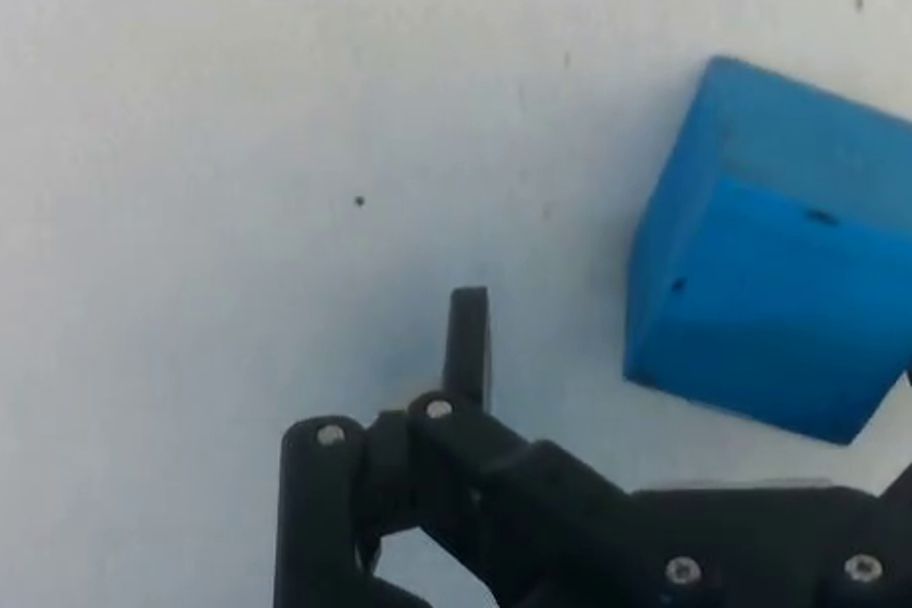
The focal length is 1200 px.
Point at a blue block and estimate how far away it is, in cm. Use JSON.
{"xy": [801, 242], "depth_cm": 19.7}
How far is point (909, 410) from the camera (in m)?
0.302
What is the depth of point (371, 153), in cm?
26.6
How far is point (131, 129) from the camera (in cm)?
26.8
